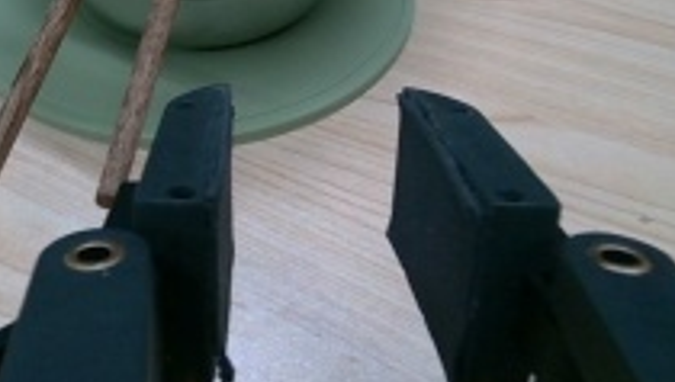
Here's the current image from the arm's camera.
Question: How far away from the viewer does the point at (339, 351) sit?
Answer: 16 cm

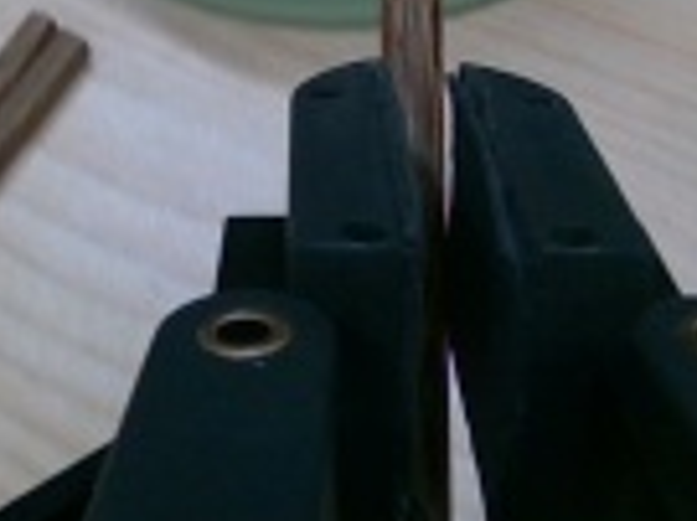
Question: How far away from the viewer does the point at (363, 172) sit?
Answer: 8 cm

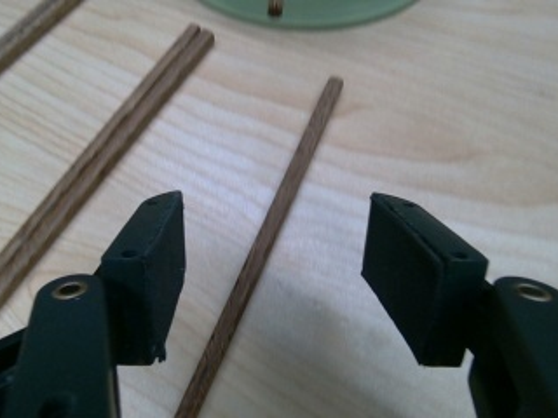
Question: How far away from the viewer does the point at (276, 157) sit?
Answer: 16 cm

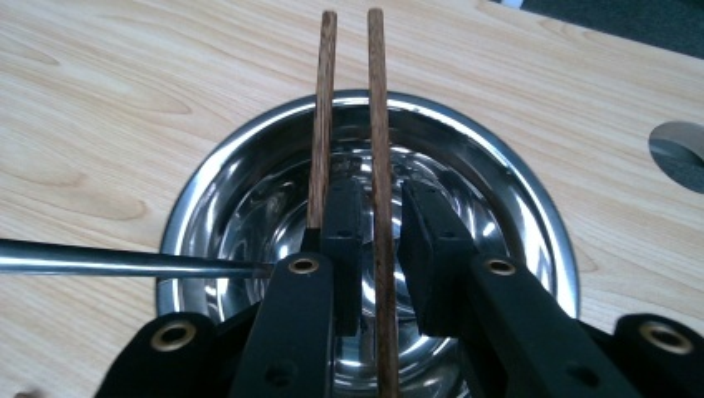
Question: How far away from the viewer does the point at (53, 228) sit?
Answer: 18 cm

